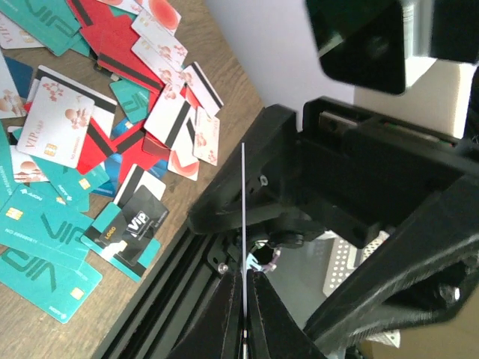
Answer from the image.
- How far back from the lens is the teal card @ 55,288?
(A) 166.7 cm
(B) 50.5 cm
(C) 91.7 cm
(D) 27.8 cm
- D
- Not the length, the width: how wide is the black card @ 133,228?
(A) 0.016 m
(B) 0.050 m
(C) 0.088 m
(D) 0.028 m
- B
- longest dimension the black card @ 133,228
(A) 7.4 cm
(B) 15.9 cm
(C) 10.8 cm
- A
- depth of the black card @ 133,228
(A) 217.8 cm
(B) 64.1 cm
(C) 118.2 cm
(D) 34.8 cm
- D
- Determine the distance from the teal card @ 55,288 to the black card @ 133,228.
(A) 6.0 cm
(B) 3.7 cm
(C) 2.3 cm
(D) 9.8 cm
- D
